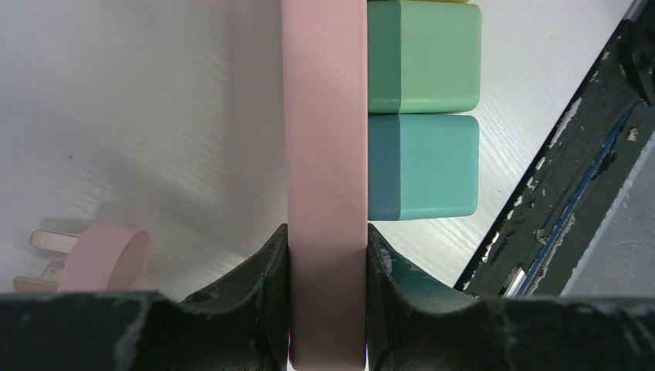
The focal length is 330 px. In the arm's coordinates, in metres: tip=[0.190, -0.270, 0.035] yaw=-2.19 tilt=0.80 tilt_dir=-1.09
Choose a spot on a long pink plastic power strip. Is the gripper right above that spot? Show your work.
Long pink plastic power strip: at (324, 23)
Spot straight below the gripper: (307, 213)
Offset right in the image ~ -0.014 m, after correcting for the viewing angle (in raw pixels, the point is right of the landing spot)
Offset up in the image ~ 0.077 m
Image right, in the arm's axes = (cos(yaw), sin(yaw)) = (cos(-2.19), sin(-2.19)) = (-0.580, -0.814)
Image up, in the arm's axes = (-sin(yaw), cos(yaw)) = (0.814, -0.580)
Move = offset right * image right + offset up * image up = -0.014 * (-0.580, -0.814) + 0.077 * (0.814, -0.580) = (0.071, -0.033) m
Target = tip + move = (0.190, -0.270) + (0.071, -0.033) = (0.261, -0.303) m
Length of the move = sqrt(0.071**2 + (-0.033)**2) = 0.078 m
Lined up (within 0.02 m)? 0.078 >= 0.02, so no
